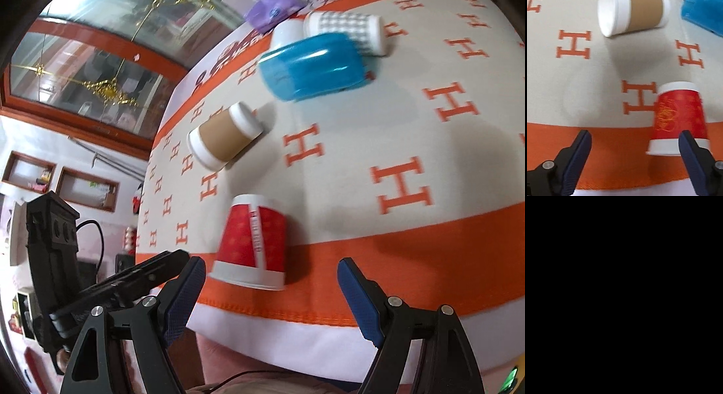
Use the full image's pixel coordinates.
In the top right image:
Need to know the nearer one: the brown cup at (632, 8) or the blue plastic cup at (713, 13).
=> brown cup
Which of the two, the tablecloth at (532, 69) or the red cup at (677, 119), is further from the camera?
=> tablecloth
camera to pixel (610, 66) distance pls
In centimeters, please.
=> 21.6
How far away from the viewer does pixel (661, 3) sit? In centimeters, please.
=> 18.9
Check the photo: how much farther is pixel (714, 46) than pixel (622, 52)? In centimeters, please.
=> 3.6
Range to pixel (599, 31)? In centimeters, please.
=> 22.3
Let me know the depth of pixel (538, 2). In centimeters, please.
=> 21.5
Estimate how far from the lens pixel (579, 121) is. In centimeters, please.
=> 19.6
